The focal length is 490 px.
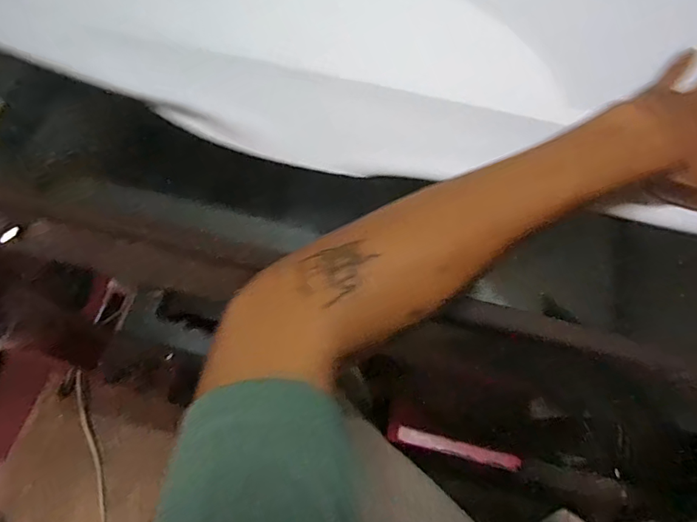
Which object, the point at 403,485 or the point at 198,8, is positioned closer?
the point at 198,8

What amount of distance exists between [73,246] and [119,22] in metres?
0.36

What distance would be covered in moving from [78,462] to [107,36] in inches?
37.20

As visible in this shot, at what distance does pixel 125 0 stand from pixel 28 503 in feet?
3.21

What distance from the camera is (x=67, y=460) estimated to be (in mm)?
1009

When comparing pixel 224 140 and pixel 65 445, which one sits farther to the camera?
pixel 65 445

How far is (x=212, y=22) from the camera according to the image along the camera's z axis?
1.395 ft

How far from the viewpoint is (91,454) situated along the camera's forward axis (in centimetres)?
104.3

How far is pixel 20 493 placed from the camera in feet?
3.12

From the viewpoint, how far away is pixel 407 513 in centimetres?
49.2

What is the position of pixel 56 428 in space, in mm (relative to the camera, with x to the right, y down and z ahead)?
(-602, 346, 1010)

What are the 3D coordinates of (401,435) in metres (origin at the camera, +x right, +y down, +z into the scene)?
(0.056, 0.186, 0.517)

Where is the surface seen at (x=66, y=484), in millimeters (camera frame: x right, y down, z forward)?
(-571, 453, 993)

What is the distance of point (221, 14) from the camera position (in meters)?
0.43

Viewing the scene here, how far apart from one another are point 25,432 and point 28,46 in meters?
0.90

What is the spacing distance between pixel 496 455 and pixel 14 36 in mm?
561

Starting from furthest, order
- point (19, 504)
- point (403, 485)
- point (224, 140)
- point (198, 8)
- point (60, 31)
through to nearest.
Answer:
point (19, 504) → point (403, 485) → point (198, 8) → point (60, 31) → point (224, 140)

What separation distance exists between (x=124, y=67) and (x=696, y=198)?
0.41m

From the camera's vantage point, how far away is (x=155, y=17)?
40.9 cm

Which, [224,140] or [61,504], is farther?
[61,504]

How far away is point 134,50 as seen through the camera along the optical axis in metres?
0.38

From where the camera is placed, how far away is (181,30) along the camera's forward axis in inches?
16.17

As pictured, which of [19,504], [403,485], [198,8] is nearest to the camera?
[198,8]
